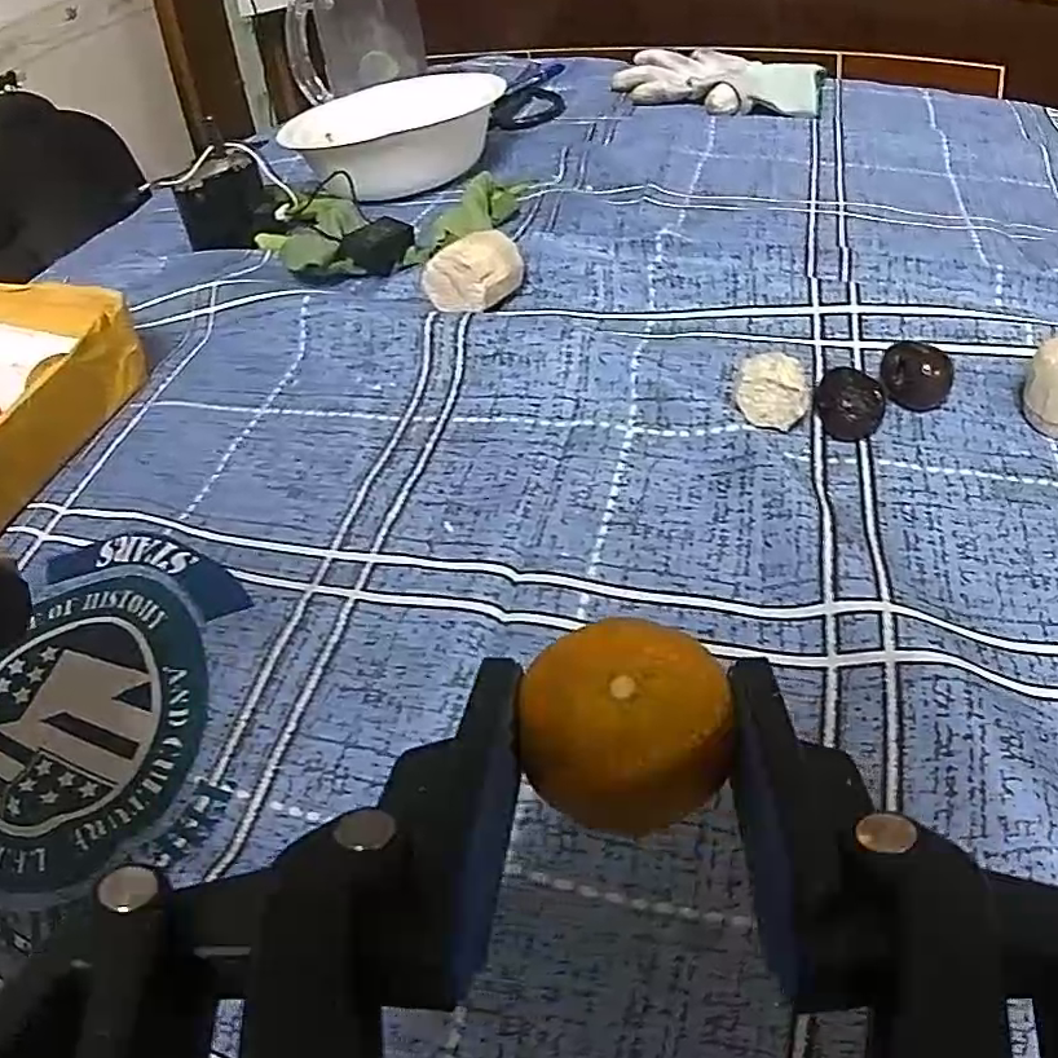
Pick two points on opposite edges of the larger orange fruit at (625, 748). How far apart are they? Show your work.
True span ~ 3.1 cm
Endpoints: (625, 618), (625, 836)
Span in pixels = 836 - 618 = 218 px
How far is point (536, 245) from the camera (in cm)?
36.2
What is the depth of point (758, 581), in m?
0.220
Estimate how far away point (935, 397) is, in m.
0.264
